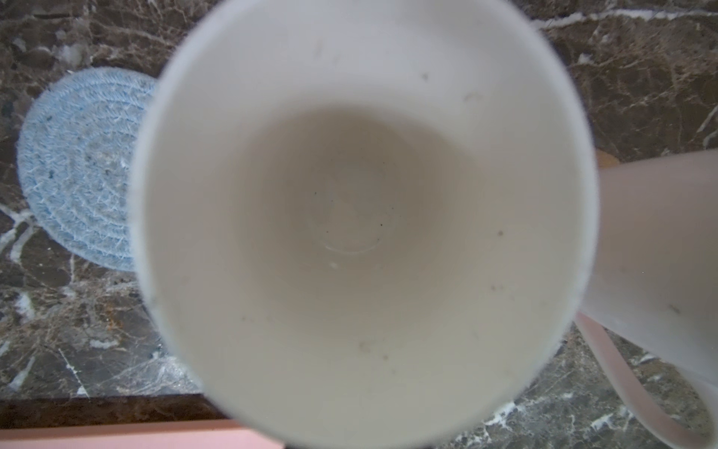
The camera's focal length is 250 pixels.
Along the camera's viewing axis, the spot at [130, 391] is 0.161 meters out.
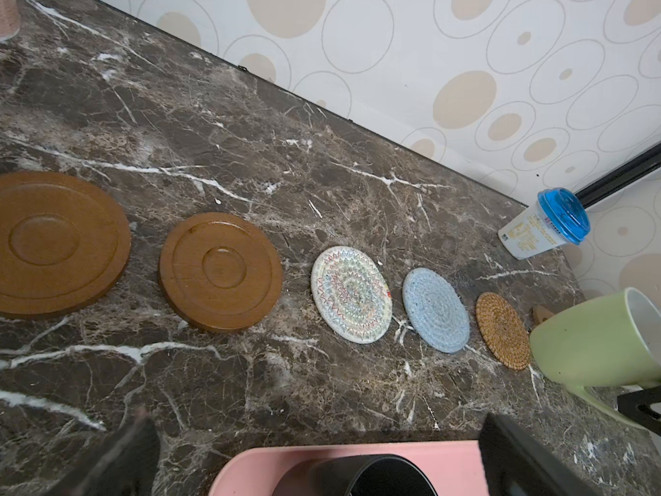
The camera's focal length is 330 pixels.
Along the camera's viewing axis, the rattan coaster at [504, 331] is 0.478 meters out.
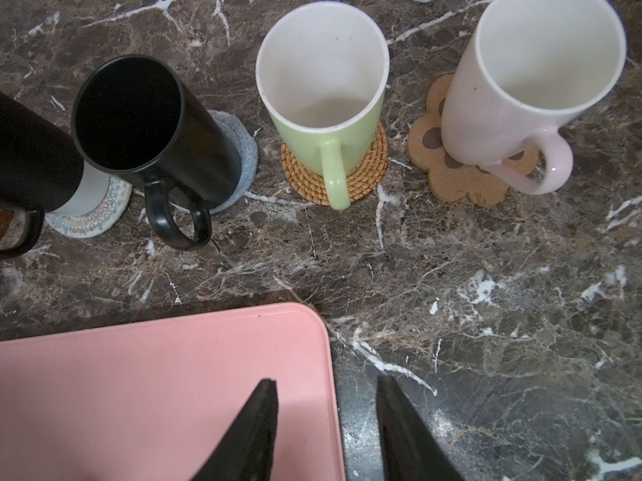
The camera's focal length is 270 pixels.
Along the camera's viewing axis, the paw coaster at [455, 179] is 0.250 meters out.
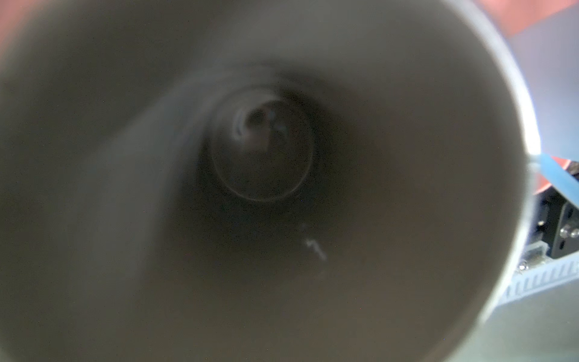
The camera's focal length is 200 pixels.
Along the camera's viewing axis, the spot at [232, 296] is 0.075 meters out.
